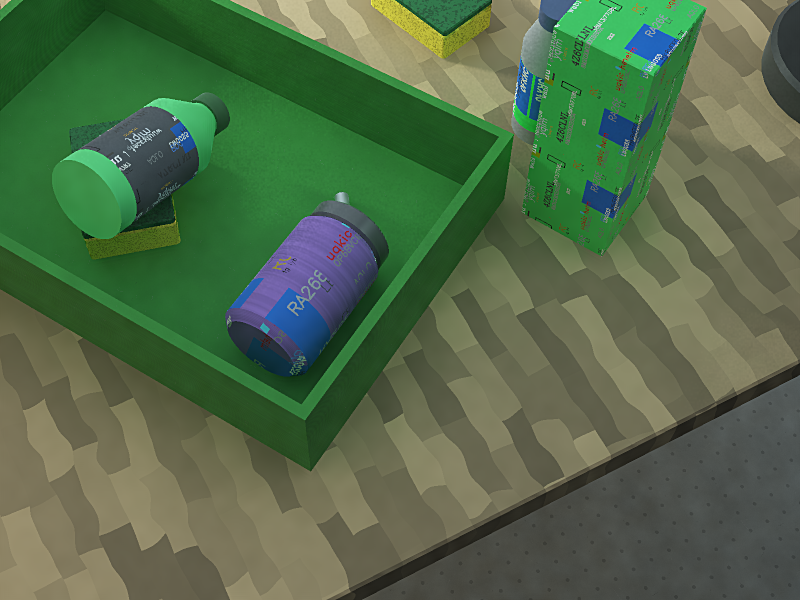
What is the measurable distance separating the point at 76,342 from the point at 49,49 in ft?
0.868

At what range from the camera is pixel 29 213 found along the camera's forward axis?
0.870 meters

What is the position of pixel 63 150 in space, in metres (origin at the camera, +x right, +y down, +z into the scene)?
(-0.256, -0.114, 0.901)

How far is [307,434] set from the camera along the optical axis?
72.3 centimetres

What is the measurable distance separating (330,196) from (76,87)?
0.229 meters

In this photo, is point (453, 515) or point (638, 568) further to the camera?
point (638, 568)

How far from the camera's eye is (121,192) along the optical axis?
2.491 feet

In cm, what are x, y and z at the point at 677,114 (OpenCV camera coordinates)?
(21.9, -14.6, 93.4)

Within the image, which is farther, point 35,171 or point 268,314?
point 35,171

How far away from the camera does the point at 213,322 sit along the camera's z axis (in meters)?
0.823

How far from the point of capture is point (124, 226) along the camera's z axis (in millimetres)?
776

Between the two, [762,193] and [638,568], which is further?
[638,568]

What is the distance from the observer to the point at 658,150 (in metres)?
0.837

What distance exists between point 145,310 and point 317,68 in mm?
220

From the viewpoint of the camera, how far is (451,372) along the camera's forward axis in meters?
0.809

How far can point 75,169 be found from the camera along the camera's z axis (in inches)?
29.96

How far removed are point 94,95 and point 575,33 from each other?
16.04 inches
